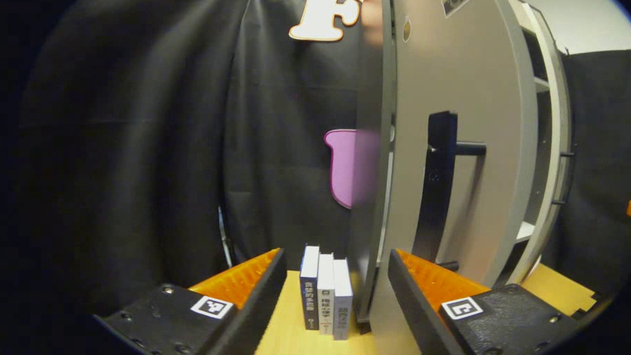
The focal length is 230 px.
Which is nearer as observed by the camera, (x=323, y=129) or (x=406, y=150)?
(x=406, y=150)

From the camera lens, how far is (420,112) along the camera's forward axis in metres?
0.22

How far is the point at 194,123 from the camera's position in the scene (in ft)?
1.57

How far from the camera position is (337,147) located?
0.69 m

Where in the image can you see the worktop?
[293, 354]

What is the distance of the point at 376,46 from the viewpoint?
0.33 meters

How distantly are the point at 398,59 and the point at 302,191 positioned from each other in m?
0.54

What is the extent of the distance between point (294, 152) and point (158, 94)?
44.9cm

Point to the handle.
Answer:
(435, 180)

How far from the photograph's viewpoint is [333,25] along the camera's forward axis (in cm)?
55.3

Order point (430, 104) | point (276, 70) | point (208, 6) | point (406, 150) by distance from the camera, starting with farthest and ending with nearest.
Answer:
point (276, 70) > point (208, 6) > point (406, 150) > point (430, 104)

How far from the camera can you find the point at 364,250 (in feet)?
1.32

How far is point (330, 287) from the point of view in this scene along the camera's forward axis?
408 mm

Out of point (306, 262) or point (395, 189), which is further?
point (306, 262)

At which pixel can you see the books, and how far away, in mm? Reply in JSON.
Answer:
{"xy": [325, 301], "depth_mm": 416}

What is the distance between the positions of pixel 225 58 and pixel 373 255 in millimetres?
680

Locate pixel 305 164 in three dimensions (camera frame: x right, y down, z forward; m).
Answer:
(-0.033, -0.046, 0.701)

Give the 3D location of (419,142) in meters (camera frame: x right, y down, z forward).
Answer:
(0.117, -0.044, 0.228)

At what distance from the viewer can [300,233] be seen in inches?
30.07

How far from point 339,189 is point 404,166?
0.45m
